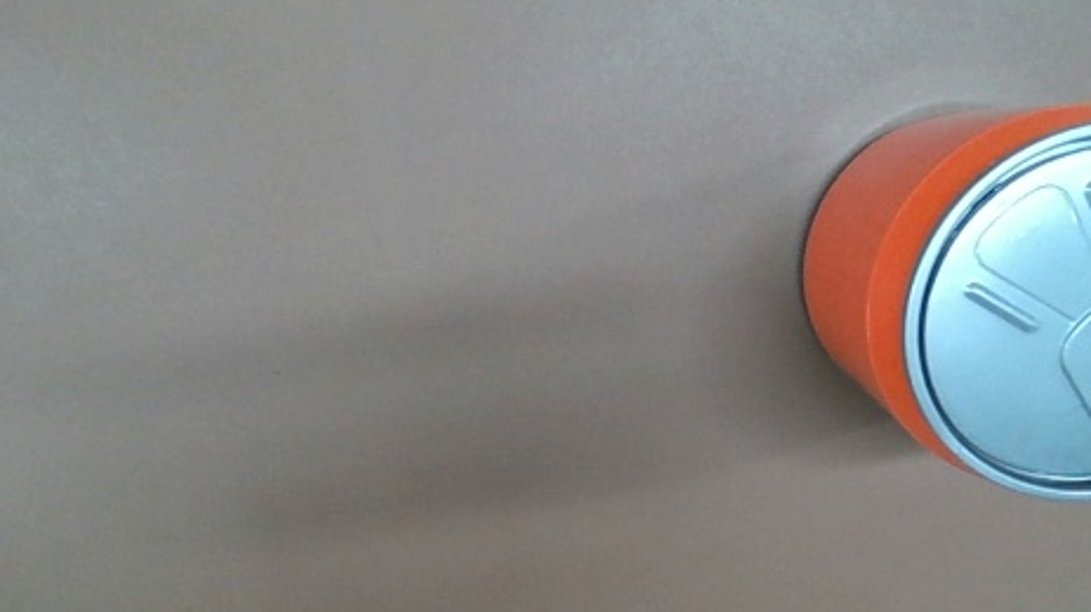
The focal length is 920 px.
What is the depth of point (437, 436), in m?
0.646
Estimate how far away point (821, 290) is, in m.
0.532
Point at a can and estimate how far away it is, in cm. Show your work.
Position in the image: (1063, 290)
Opposite edges: (1055, 109), (1055, 497)
Span in the image = 497 - 109 = 388 px
Physical span ≈ 17.0 cm
Distance = focal length × physical span / span in the image = 920 × 17.0 / 388 = 40.3 cm
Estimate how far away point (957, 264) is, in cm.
38.7
